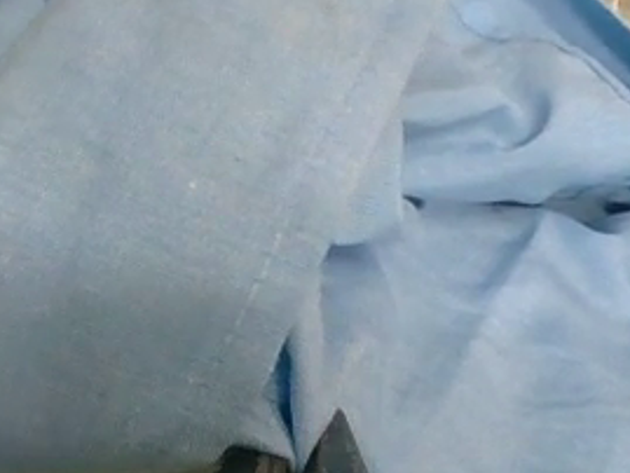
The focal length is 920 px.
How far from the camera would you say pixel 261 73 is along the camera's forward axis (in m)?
0.152

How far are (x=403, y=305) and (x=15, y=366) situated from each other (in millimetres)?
104

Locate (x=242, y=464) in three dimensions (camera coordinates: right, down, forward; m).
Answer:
(-0.009, 0.028, 0.111)

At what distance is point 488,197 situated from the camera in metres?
0.230

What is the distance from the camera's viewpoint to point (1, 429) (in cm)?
13.7

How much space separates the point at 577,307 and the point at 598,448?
0.037 meters

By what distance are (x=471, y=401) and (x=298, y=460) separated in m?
0.109

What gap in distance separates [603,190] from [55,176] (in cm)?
15.1

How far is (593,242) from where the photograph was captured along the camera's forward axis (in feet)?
0.786

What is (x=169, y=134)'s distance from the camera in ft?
0.484

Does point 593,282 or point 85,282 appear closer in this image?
point 85,282

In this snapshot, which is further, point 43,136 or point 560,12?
point 560,12

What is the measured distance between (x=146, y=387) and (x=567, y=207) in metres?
0.142

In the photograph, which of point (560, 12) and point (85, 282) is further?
point (560, 12)

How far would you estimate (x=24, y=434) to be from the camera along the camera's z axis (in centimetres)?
13.7

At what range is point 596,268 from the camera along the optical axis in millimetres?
238

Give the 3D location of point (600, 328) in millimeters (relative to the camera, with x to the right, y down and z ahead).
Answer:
(74, 24, 234)

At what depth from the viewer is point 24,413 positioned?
137mm

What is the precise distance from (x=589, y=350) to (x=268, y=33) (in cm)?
12.6

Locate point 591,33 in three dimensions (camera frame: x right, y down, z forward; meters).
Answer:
(0.071, -0.052, 0.238)

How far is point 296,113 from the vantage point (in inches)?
5.97
